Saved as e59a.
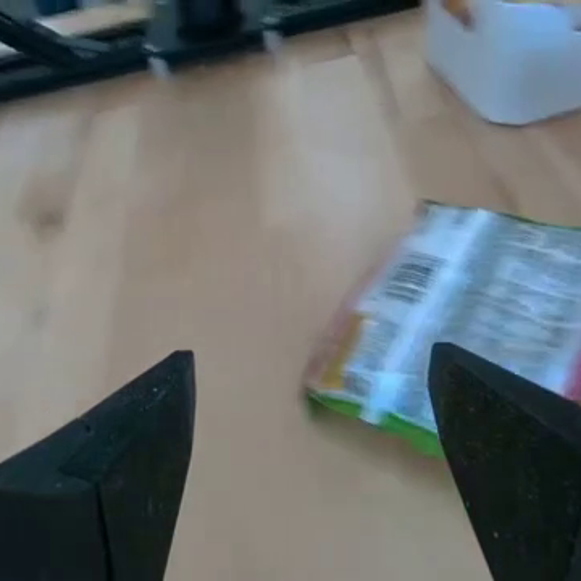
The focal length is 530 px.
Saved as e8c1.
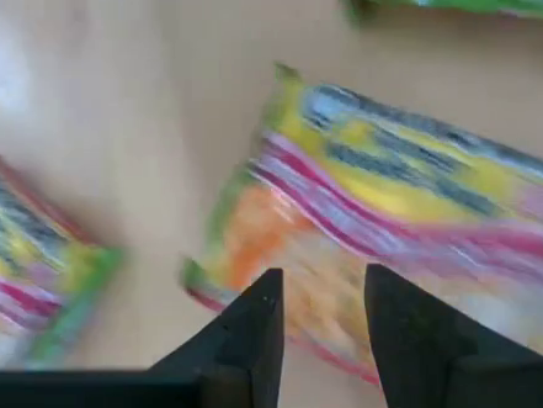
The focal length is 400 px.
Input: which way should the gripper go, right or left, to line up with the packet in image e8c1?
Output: Left
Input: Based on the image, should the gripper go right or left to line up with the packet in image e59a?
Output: Right
